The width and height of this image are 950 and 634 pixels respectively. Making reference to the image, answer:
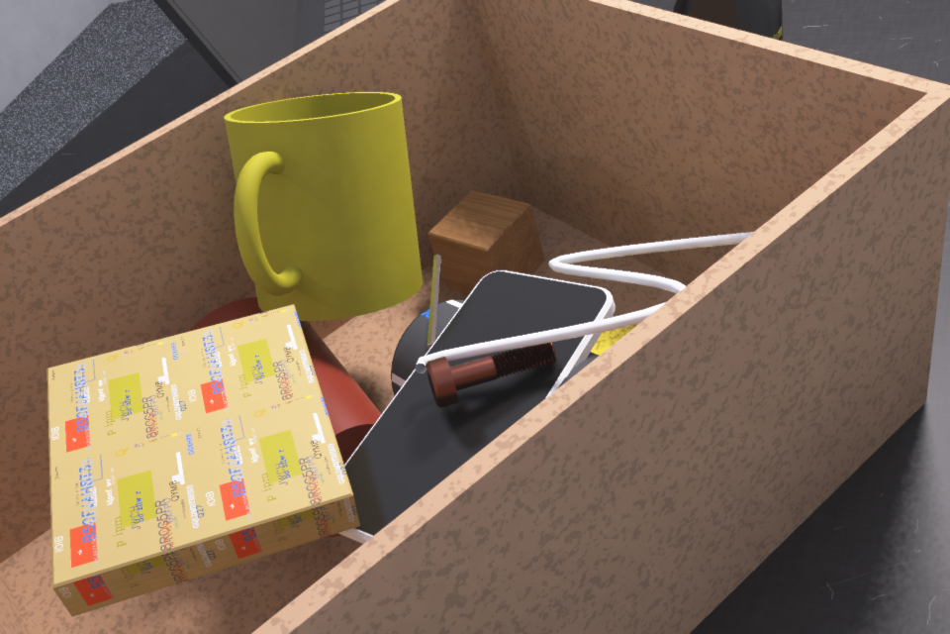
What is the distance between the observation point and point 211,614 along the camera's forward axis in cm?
45.6

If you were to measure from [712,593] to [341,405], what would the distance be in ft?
0.597

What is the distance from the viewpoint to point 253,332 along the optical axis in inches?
15.64

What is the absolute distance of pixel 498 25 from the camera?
539 mm

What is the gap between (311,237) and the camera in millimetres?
444

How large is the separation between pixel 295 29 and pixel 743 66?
611mm

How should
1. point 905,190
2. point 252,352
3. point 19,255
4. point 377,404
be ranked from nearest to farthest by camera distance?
point 905,190 < point 252,352 < point 19,255 < point 377,404

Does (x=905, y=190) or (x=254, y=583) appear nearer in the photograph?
(x=905, y=190)

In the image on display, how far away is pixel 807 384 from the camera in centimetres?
36.2

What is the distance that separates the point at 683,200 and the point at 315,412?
238 millimetres

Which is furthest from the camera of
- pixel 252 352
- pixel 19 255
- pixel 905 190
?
pixel 19 255

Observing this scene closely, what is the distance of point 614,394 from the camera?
0.284 metres

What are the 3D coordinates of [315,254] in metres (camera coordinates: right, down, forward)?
(-0.076, -0.030, 0.447)

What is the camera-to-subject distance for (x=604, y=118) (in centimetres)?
50.9

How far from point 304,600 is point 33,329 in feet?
0.962

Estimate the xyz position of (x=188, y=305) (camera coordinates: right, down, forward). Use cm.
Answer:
(-15.8, -0.6, 51.8)

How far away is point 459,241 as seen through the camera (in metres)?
0.549

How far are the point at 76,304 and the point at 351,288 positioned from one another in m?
0.145

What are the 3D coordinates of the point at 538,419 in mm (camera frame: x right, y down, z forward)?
(18, 30, 272)

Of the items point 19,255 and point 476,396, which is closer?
point 476,396

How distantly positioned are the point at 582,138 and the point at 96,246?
0.268 metres

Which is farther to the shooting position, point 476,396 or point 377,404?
point 377,404

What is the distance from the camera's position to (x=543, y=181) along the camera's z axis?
0.603m
